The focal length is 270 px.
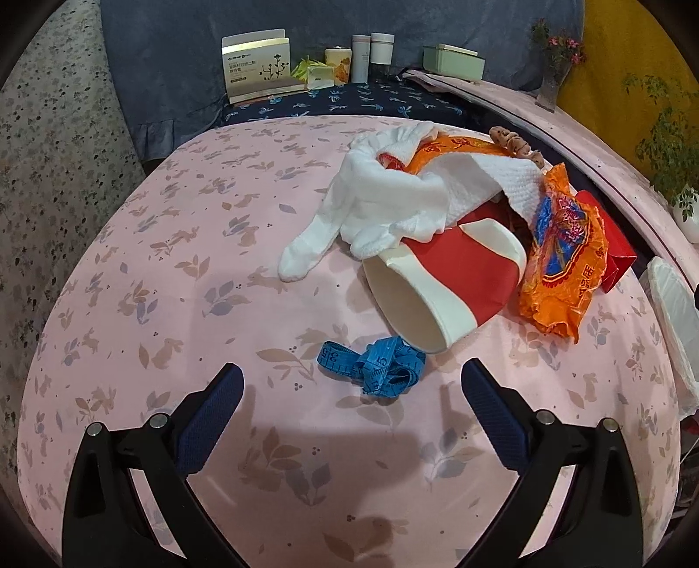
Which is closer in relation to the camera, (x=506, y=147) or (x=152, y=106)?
(x=506, y=147)

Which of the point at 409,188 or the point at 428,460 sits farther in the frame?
the point at 409,188

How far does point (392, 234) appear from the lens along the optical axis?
0.130 meters

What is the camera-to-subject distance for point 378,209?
15.2cm

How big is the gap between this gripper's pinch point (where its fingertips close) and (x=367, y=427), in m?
0.039

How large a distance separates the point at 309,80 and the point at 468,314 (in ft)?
2.698

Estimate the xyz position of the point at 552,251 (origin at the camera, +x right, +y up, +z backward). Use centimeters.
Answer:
(13.7, 2.2, -14.4)

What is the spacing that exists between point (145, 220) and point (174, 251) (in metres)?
0.092

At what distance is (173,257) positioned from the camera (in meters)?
0.189

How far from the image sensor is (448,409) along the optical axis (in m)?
0.125

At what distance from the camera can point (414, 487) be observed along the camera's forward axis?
0.100m

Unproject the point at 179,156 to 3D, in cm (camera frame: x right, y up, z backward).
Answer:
(-27.2, 20.2, -33.0)

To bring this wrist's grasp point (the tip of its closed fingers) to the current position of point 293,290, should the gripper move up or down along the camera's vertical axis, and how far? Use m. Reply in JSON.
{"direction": "up", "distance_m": 0.030}

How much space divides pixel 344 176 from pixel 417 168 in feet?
0.248

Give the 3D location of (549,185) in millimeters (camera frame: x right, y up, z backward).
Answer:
(137, 67, -139)

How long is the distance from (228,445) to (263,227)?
0.160m

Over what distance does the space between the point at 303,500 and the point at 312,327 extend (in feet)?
0.317

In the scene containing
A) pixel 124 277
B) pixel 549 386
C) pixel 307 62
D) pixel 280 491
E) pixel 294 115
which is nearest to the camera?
pixel 280 491

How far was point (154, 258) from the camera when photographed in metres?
0.189

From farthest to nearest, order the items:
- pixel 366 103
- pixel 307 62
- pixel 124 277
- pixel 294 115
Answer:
pixel 307 62
pixel 366 103
pixel 294 115
pixel 124 277

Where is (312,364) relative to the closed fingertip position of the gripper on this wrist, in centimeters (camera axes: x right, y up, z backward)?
(-2.0, -0.9, -0.9)

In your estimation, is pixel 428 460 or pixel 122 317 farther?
pixel 122 317

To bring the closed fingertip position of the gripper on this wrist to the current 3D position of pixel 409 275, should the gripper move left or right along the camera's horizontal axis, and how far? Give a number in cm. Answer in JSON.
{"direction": "right", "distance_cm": 2.8}

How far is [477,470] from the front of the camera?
0.336 ft

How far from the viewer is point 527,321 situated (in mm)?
156

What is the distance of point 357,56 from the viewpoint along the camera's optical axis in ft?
2.162

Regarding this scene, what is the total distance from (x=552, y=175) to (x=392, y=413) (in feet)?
0.634
